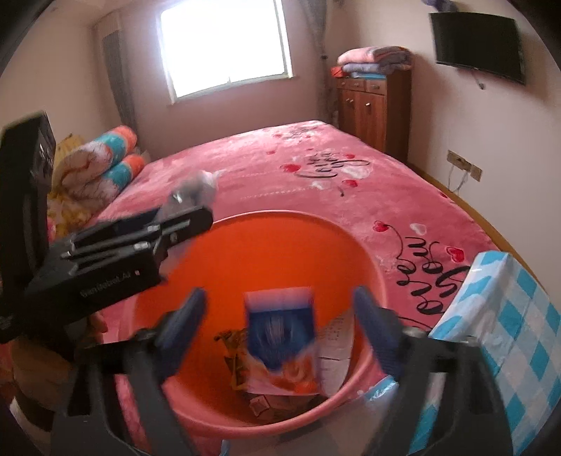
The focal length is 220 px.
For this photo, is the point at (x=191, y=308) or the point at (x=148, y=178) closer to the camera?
the point at (x=191, y=308)

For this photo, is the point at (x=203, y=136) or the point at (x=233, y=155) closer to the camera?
the point at (x=233, y=155)

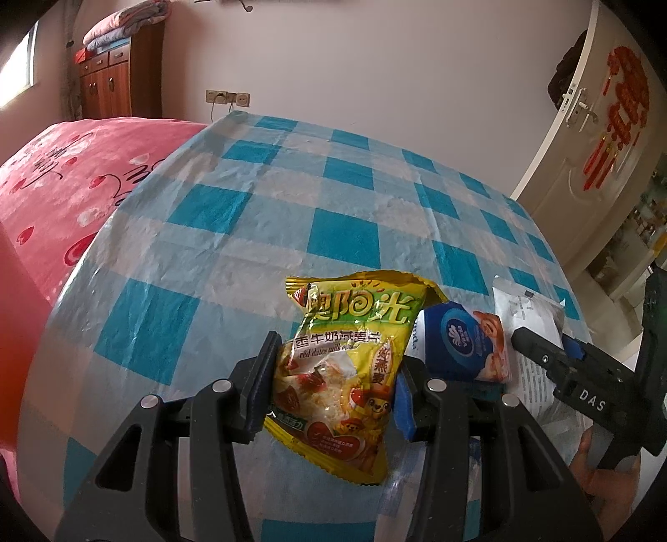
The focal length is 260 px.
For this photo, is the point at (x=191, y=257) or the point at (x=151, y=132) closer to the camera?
the point at (x=191, y=257)

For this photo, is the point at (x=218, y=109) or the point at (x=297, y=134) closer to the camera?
the point at (x=297, y=134)

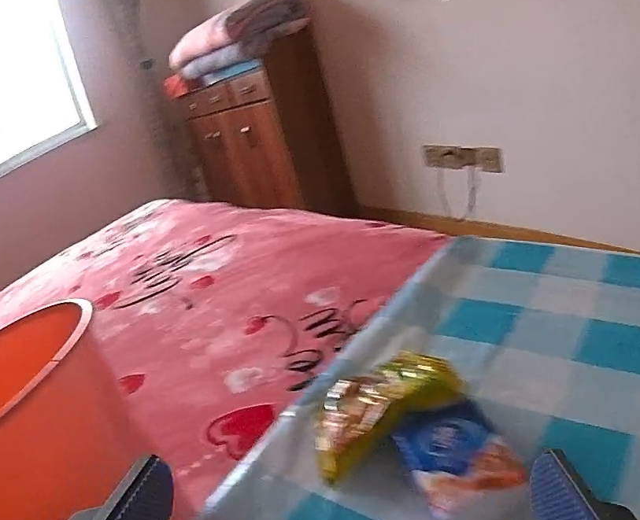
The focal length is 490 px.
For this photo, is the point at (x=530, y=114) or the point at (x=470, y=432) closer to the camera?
the point at (x=470, y=432)

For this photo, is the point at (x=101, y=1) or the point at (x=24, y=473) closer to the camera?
the point at (x=24, y=473)

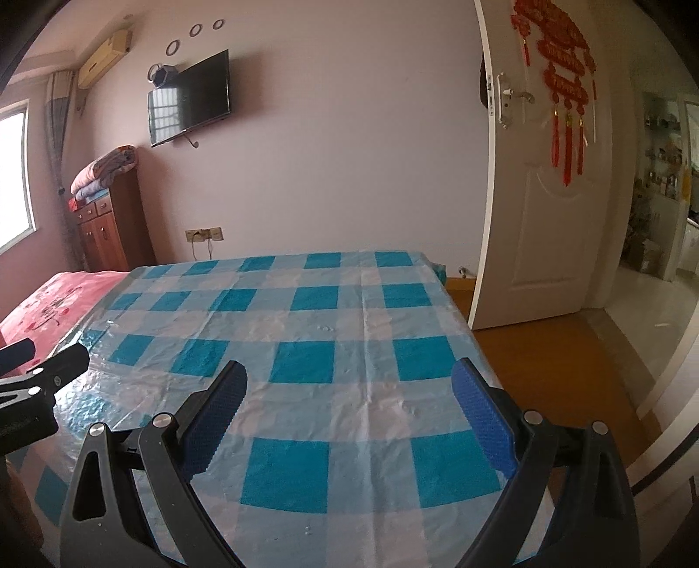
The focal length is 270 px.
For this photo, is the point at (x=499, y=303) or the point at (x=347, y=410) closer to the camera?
the point at (x=347, y=410)

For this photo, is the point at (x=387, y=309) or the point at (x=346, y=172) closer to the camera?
the point at (x=387, y=309)

